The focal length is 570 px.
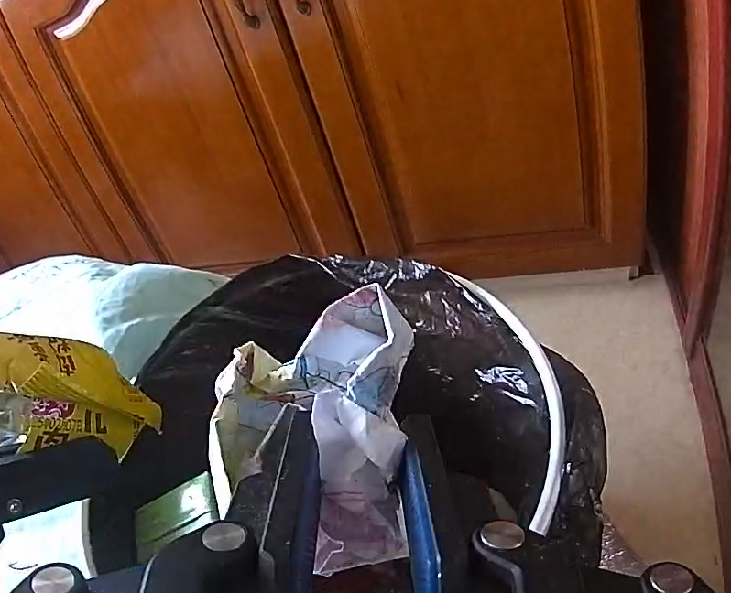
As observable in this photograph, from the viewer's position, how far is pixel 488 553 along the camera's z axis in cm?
7.7

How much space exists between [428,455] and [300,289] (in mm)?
175

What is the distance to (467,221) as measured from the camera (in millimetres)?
843

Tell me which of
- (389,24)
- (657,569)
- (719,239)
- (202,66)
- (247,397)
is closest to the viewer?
(657,569)

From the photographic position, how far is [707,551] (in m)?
0.538

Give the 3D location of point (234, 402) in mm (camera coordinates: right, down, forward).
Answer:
(-31, 25, 131)

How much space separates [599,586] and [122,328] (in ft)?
1.105

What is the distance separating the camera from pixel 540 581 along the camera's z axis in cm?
7.0

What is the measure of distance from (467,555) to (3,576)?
26.2 centimetres

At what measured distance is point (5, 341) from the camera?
0.139m

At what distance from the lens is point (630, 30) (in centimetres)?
58.4

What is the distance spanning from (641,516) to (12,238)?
125.6 centimetres

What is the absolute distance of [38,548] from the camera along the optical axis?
225 millimetres

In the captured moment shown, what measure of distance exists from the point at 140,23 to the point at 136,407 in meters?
0.708

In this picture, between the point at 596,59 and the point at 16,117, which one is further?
the point at 16,117

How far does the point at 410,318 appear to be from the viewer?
0.247 meters

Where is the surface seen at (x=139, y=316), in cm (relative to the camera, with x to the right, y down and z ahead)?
(-15.4, 1.4, 36.4)

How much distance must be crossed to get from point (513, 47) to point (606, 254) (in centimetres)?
37.3

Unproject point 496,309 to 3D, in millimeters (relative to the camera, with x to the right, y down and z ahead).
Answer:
(53, 5, 223)

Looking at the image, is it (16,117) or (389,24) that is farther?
(16,117)

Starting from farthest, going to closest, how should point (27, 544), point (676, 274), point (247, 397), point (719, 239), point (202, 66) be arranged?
point (676, 274) > point (202, 66) > point (719, 239) > point (27, 544) > point (247, 397)

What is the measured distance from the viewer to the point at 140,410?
0.536 feet

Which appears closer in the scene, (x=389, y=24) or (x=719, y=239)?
(x=719, y=239)
